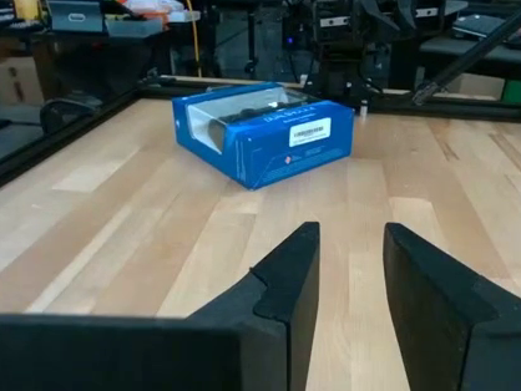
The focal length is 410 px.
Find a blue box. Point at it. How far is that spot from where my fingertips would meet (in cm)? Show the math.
Where the fingertips would meet: at (352, 240), depth ≈ 11.0 cm
Blue box: at (266, 131), depth ≈ 45.7 cm
Ahead = object depth - fingertip depth = 45.7 - 11.0 = 34.7 cm
Right of the fingertips ≈ -6.6 cm
Down from the fingertips ≈ -6.3 cm
Total distance = sqrt(ahead^2 + right^2 + down^2) = sqrt(34.7^2 + (-6.6)^2 + (-6.3)^2) = 35.9 cm
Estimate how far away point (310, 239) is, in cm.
9.2
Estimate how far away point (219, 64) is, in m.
3.678
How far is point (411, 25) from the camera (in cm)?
56.9
